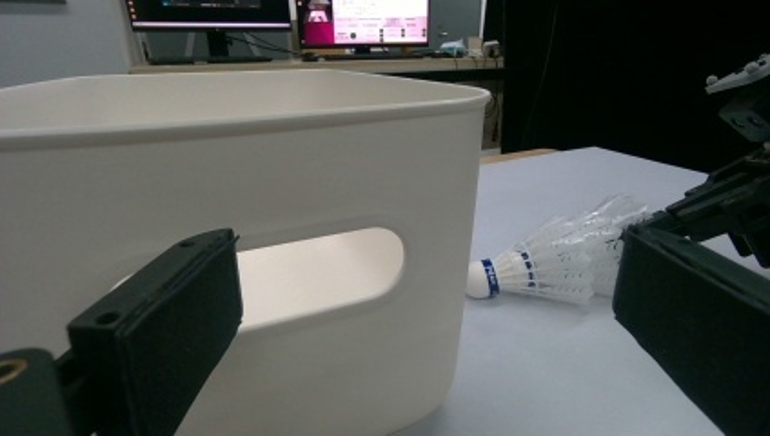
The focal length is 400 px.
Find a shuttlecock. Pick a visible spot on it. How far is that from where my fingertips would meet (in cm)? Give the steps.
Where the fingertips would meet: pixel (419, 244), depth ~ 11.4 cm
Shuttlecock: pixel (554, 264), depth ~ 26.4 cm
Forward = object depth - fingertip depth = 26.4 - 11.4 = 15.0 cm
Right of the fingertips ~ 10.4 cm
Down from the fingertips ~ 2.4 cm
Total distance = sqrt(forward**2 + right**2 + down**2) = sqrt(15.0**2 + 10.4**2 + 2.4**2) = 18.4 cm
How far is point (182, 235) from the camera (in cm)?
10.2
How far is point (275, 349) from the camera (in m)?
0.127
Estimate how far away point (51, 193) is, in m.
0.087
